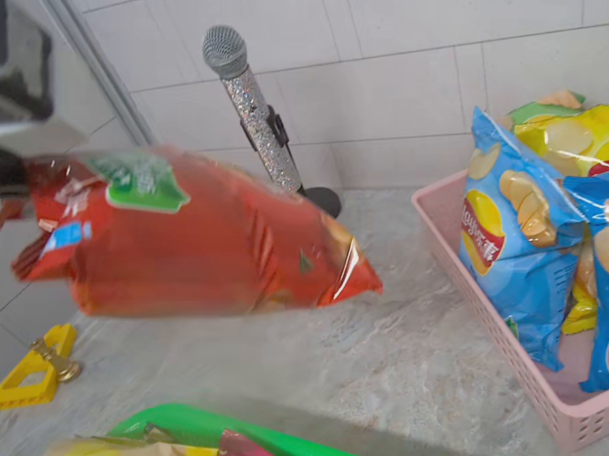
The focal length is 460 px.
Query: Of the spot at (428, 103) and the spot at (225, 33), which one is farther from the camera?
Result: spot at (428, 103)
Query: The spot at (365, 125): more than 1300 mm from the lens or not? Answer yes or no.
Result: no
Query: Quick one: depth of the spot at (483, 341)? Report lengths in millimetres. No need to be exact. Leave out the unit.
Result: 459
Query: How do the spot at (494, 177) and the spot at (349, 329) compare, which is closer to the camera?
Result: spot at (494, 177)
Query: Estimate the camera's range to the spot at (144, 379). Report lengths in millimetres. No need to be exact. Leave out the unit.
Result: 632
